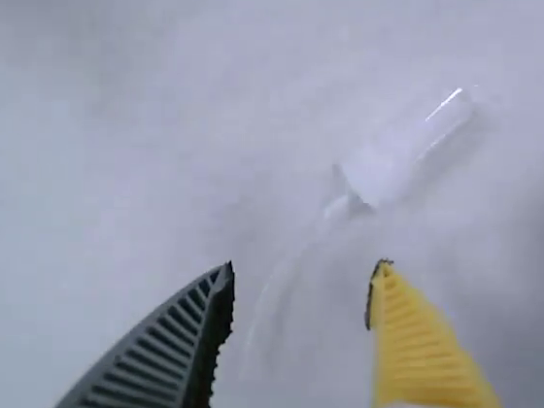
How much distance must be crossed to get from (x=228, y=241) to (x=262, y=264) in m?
0.019

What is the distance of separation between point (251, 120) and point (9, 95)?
114 mm

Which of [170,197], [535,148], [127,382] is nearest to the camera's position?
[127,382]

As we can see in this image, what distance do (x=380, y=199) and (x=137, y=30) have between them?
0.110 meters

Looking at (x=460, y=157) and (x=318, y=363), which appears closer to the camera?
(x=460, y=157)

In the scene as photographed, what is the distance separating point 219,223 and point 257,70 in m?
0.070

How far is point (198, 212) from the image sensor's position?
0.643 feet

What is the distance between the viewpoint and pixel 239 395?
0.823 ft

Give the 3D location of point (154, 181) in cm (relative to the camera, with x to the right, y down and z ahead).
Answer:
(-5.2, -1.0, 19.5)

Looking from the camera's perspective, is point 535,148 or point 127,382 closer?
point 127,382

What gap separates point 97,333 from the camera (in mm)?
262

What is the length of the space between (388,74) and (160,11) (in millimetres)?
83

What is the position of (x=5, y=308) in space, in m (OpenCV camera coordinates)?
(-0.169, 0.066, 0.277)

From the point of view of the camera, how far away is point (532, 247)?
0.158 meters

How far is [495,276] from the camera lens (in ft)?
0.550

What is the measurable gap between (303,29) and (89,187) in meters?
0.125

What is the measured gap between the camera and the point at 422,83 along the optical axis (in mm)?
143

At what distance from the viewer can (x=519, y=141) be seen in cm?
14.3

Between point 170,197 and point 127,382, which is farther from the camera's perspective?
point 170,197

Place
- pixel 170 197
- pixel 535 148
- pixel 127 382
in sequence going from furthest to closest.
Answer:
pixel 170 197, pixel 535 148, pixel 127 382

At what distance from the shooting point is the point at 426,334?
9.7cm

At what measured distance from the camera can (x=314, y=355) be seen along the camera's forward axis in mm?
217

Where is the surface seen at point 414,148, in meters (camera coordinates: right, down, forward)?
(0.049, -0.019, 0.152)
